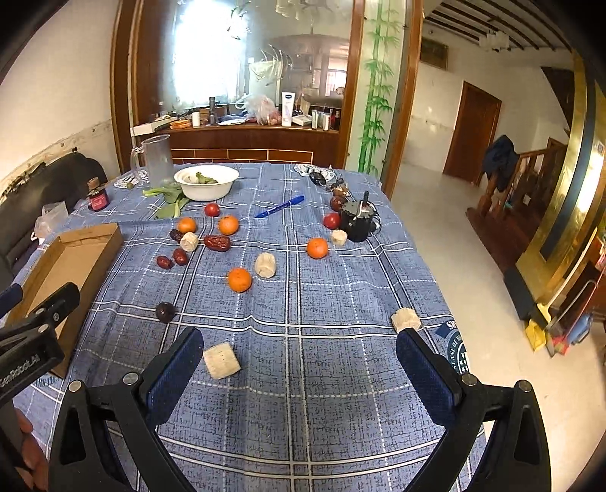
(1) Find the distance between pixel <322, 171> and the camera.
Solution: 67.1 cm.
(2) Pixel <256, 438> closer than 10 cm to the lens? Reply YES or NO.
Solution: NO.
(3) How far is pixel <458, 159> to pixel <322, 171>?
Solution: 443.3 cm.
